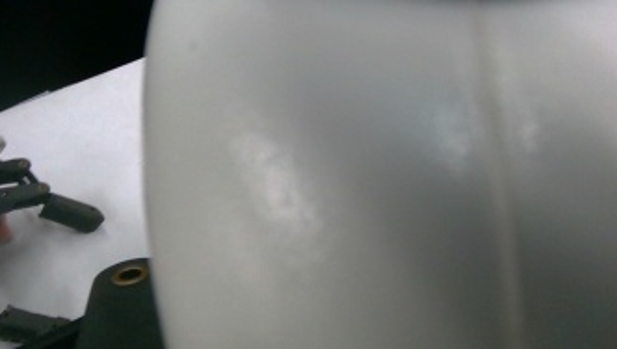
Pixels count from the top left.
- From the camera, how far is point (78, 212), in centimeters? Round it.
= 31
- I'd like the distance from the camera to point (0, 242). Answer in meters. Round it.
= 0.32
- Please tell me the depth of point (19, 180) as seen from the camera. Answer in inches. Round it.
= 12
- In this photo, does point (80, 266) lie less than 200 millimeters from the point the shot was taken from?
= No
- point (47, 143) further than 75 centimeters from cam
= No
